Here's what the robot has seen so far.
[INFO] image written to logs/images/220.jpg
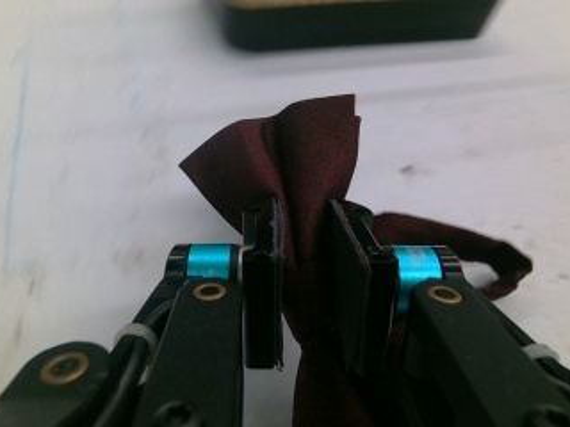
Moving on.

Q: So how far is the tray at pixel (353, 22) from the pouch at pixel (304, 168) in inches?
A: about 6.8 inches
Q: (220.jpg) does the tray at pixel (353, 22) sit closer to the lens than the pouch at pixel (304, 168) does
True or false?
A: false
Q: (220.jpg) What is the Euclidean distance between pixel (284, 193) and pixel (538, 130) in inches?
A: about 7.2 inches
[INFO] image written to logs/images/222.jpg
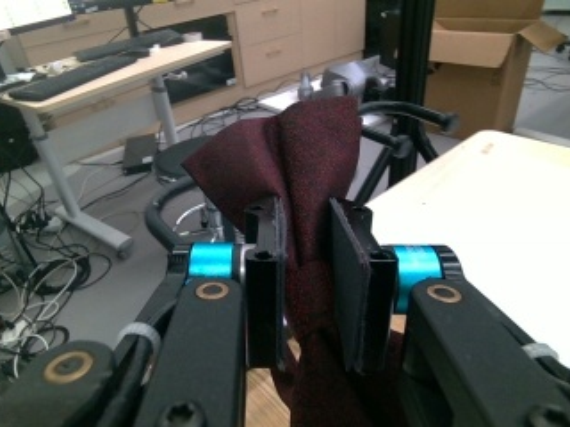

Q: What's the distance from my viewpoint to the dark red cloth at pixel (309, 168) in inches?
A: about 4.7 inches
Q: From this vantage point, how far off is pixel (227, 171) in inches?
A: about 4.8 inches
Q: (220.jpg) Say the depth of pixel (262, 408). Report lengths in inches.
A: about 4.0 inches
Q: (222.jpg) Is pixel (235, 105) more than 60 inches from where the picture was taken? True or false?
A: true
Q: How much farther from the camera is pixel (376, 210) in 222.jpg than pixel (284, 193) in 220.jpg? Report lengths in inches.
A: 15.1 inches
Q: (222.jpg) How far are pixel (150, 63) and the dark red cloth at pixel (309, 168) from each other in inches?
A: about 55.5 inches
